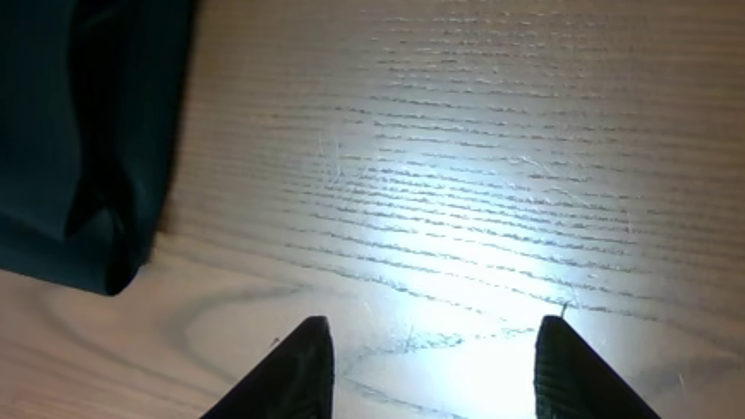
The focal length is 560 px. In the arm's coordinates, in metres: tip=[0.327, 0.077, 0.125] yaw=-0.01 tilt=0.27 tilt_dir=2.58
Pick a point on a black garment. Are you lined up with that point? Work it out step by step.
Black garment: pixel (42, 11)
Going straight down, the gripper lands at: (515, 148)
Offset right in the picture ≈ -0.166 m
Offset up in the picture ≈ 0.052 m
Picture right, in the arm's axes = (cos(yaw), sin(yaw)) = (cos(-0.01), sin(-0.01)) = (1.000, -0.010)
Picture up, in the arm's axes = (-sin(yaw), cos(yaw)) = (0.010, 1.000)
Move = offset right × picture right + offset up × picture up = -0.166 × (1.000, -0.010) + 0.052 × (0.010, 1.000) = (-0.165, 0.054) m
Target = tip + move = (0.327, 0.077) + (-0.165, 0.054) = (0.162, 0.131) m
Length of the move = √((-0.165)² + 0.054²) = 0.174 m
Lined up (within 0.02 m)? 0.174 ≥ 0.02, so no
